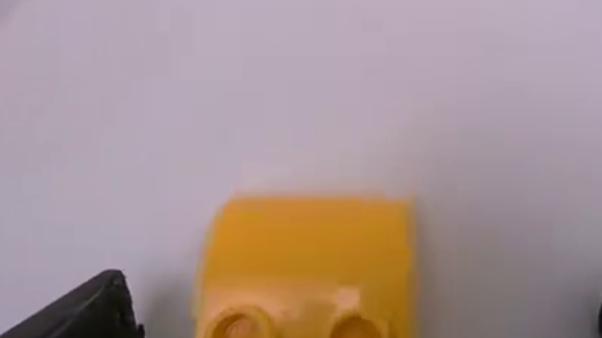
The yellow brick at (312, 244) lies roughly 0.6in from the fingertips.
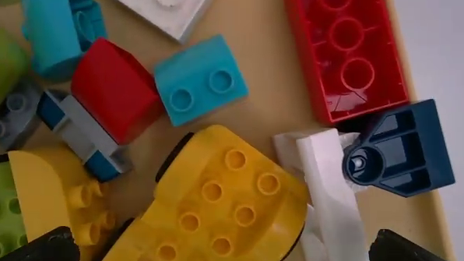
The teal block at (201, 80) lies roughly 2.4in from the fingertips.
